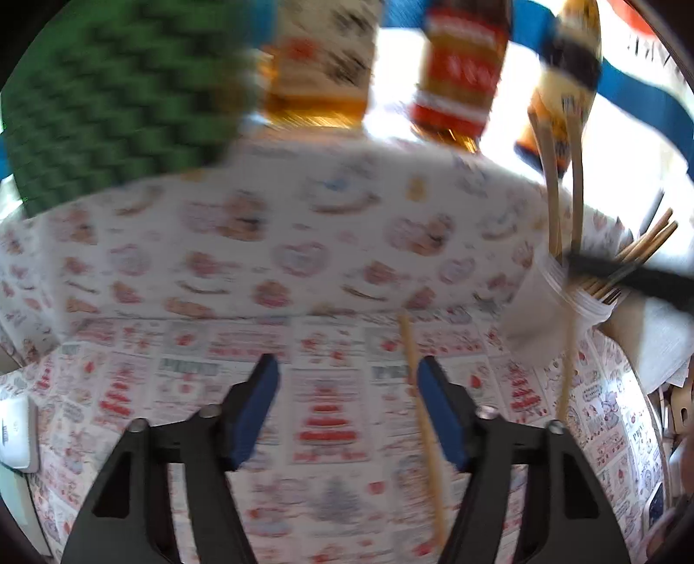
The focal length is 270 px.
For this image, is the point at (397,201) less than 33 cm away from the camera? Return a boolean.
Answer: true
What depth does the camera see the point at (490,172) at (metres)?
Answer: Looks like 0.145 m.
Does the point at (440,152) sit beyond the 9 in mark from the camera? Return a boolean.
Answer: false
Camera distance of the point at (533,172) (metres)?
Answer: Roughly 0.161 m.
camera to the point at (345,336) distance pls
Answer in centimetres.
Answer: I'd estimate 21.7 cm.
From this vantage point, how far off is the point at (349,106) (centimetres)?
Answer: 13.2 cm from the camera.
